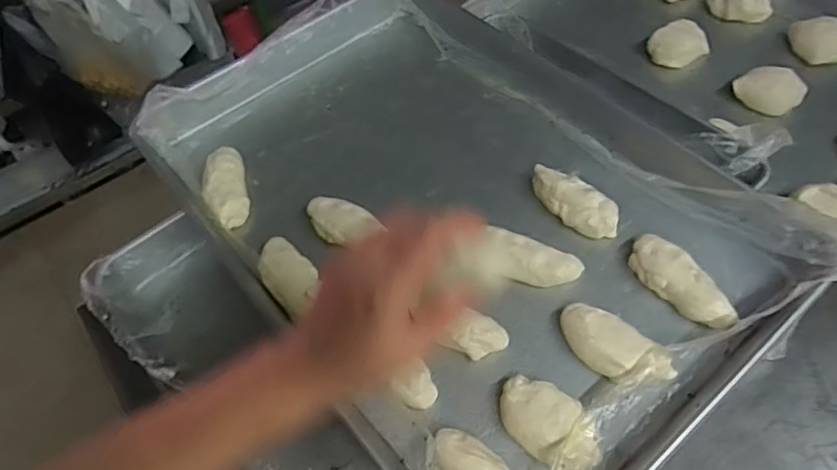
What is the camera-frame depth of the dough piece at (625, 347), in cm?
48.7
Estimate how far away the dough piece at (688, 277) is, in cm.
51.7
